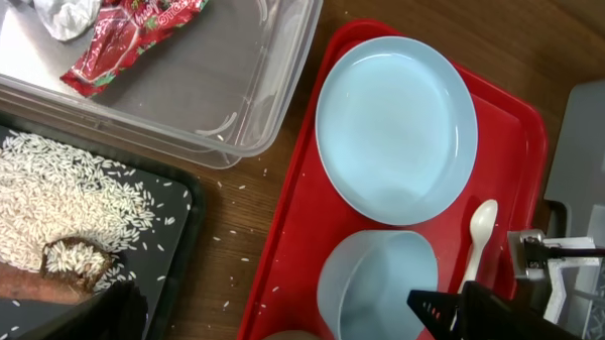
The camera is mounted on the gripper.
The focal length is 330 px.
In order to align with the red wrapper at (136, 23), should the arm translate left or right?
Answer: Left.
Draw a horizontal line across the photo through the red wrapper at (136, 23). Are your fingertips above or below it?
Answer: Below.
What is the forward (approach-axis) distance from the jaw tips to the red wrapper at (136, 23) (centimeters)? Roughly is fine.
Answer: 21 centimeters.
